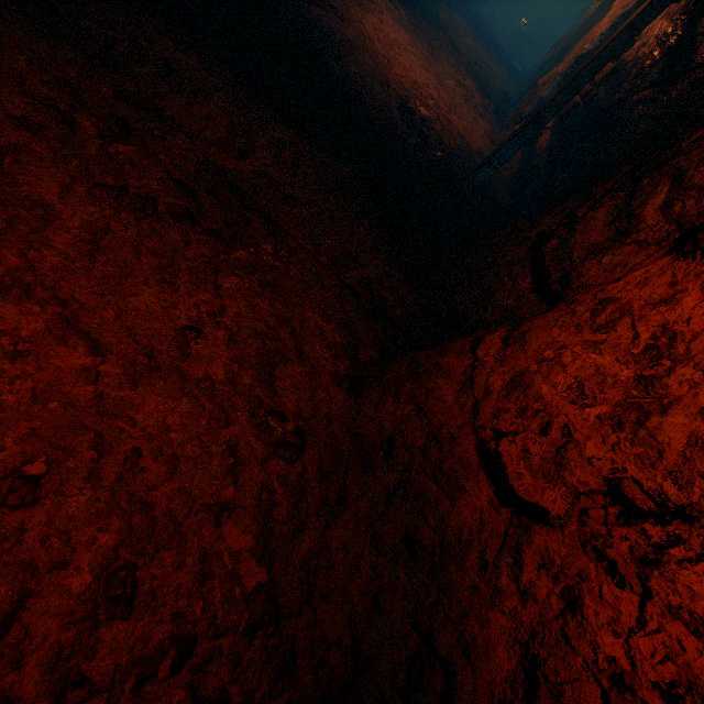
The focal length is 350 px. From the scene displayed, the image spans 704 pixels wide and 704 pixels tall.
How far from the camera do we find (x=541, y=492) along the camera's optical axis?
142 centimetres

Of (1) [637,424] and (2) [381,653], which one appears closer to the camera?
(1) [637,424]

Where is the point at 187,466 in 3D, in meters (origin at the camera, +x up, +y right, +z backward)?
(-0.53, -0.76, -1.62)

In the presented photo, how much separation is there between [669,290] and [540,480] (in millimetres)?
933

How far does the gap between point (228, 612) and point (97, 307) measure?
1493 mm

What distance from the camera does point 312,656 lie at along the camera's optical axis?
5.16ft

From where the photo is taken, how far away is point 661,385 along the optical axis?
129cm

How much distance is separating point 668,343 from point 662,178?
1.42 m

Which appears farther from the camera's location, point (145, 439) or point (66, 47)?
point (66, 47)

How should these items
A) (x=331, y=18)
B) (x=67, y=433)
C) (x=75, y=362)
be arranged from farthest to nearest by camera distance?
(x=331, y=18)
(x=75, y=362)
(x=67, y=433)

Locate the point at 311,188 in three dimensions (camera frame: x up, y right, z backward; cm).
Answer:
(138, -34, -297)

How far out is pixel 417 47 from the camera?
7676mm

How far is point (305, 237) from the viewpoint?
112 inches

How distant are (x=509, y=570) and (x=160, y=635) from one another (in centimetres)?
137

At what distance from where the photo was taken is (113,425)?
1.52 meters

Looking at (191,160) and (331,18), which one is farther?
(331,18)

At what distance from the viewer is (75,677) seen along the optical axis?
115 centimetres

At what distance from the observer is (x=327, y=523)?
1.86m

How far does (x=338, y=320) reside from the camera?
2.52 m

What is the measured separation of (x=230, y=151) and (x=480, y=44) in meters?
16.5

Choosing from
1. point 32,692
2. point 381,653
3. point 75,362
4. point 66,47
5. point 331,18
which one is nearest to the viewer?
point 32,692

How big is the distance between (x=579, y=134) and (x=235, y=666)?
7640 millimetres

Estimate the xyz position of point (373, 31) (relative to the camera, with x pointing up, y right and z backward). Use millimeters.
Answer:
(5686, 380, -6242)
